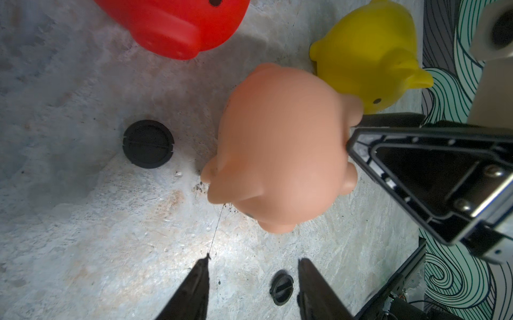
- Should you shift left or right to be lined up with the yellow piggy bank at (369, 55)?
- Right.
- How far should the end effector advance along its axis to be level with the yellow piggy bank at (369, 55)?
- 157 mm.
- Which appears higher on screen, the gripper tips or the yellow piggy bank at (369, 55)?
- The yellow piggy bank at (369, 55).
